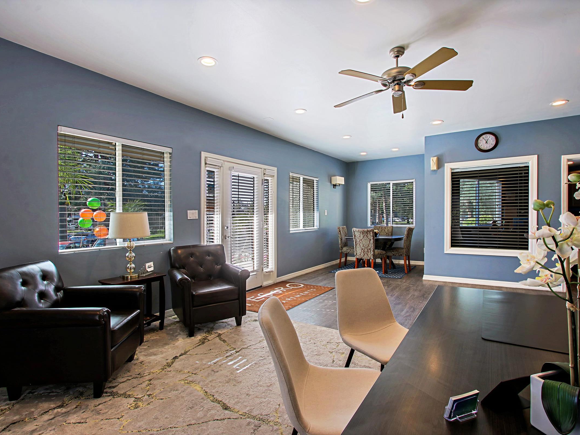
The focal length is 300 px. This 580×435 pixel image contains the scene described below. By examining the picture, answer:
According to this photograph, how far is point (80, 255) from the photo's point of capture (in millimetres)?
3008

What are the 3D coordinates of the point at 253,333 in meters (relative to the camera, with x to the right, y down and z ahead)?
(-0.38, 1.22, 3.21)

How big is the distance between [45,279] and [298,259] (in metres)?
4.28

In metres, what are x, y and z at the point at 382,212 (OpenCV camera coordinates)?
(2.42, -0.14, 7.89)

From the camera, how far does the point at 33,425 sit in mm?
1835

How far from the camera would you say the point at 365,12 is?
7.14 ft

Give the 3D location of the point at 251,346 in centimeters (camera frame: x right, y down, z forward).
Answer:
(-36, 121, 288)

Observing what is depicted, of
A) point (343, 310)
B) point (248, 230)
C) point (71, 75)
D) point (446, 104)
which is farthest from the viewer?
point (248, 230)

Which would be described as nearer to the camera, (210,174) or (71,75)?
(71,75)

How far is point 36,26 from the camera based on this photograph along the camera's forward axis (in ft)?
7.83

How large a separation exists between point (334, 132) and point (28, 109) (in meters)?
4.05

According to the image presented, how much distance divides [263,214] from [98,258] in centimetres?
258

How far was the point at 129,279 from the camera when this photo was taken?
10.2ft

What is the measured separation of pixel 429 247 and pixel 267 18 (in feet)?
15.7

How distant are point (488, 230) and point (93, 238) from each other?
577 centimetres

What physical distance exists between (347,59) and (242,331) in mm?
2919

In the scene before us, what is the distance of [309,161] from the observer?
6611 millimetres

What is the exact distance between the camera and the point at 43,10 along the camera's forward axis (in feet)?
7.25

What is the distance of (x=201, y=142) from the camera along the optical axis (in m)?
4.16

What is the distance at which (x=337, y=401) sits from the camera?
1.28 m

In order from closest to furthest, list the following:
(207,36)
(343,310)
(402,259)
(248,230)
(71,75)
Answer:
(343,310)
(207,36)
(71,75)
(248,230)
(402,259)

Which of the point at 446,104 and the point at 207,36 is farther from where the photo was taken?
the point at 446,104

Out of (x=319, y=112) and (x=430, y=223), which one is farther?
(x=430, y=223)
